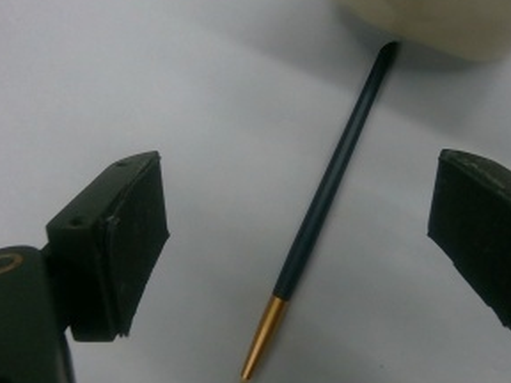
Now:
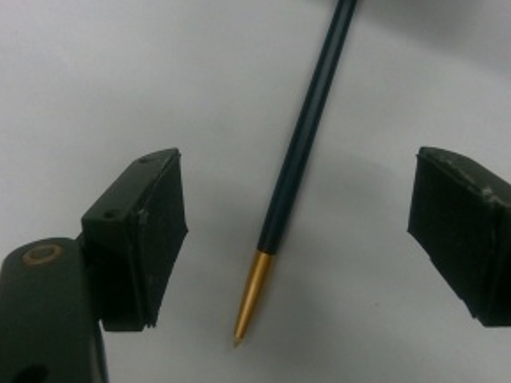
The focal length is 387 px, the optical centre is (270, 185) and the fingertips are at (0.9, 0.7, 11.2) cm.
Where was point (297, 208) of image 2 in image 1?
[318, 251]
